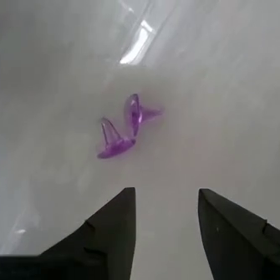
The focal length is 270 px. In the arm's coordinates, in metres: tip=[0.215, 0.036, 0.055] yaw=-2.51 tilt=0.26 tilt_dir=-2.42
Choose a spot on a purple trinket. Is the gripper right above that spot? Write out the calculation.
Purple trinket: at (118, 149)
Spot straight below the gripper: (131, 149)
Error right in the picture ≈ -0.009 m
Error up in the picture ≈ 0.001 m
Picture right, in the arm's axes = (cos(yaw), sin(yaw)) = (cos(-2.51), sin(-2.51)) = (-0.807, -0.590)
Picture up, in the arm's axes = (-sin(yaw), cos(yaw)) = (0.590, -0.807)
Move = error right × picture right + error up × picture up = -0.009 × (-0.807, -0.590) + 0.001 × (0.590, -0.807) = (0.008, 0.005) m
Goal = tip + move = (0.215, 0.036) + (0.008, 0.005) = (0.223, 0.041) m
Distance to move = √(0.008² + 0.005²) = 0.009 m
Lined up (within 0.02 m)? 0.009 < 0.02, so yes
